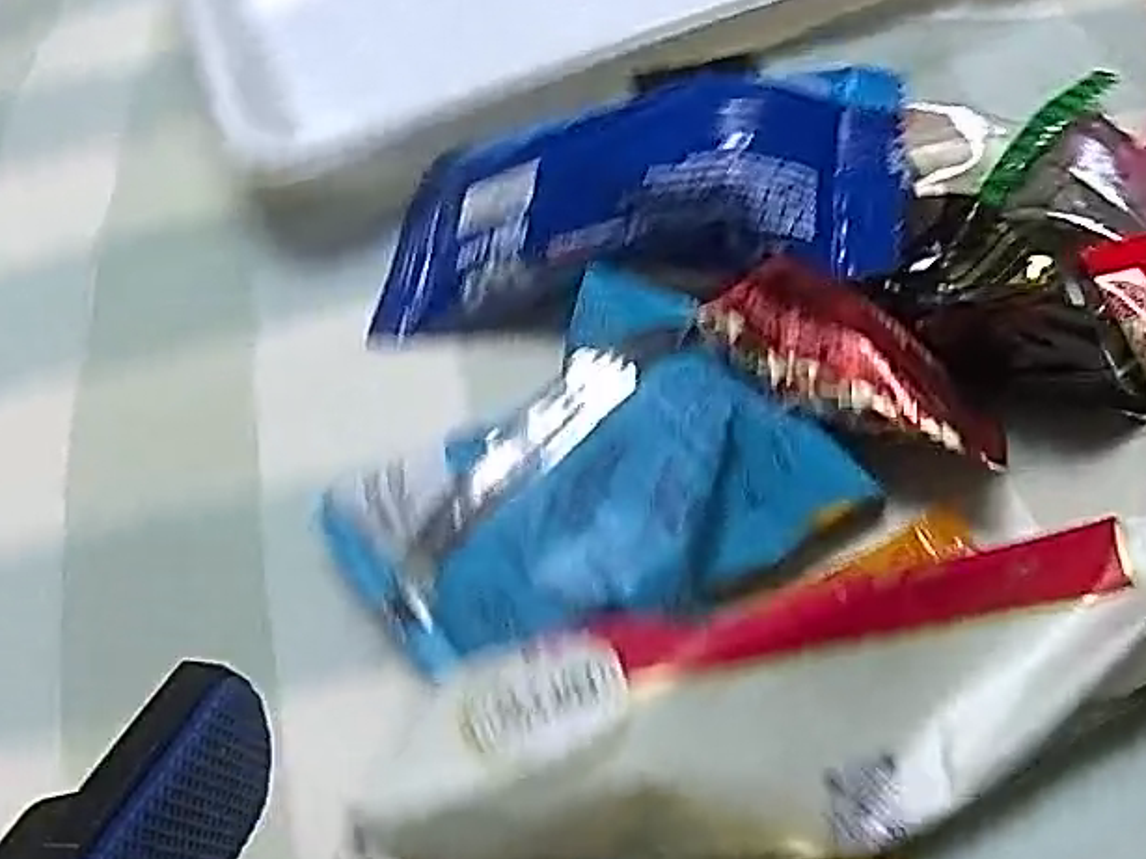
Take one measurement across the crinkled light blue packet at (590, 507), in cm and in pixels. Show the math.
Physical size ≈ 9.6 cm
Edges: (412, 658), (744, 378)
Size in the image = √((744 − 412)² + (658 − 378)²) = 434 px
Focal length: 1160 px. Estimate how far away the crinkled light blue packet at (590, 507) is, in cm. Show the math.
Distance from the camera = focal length × physical size ÷ size in the image = 1160 × 9.6 ÷ 434 = 25.7 cm
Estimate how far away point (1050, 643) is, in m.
0.214
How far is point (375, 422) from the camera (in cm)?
30.2
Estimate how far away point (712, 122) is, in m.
0.290
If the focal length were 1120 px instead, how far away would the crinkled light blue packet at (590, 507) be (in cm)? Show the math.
Distance from the camera = focal length × physical size ÷ size in the image = 1120 × 9.6 ÷ 434 = 24.8 cm
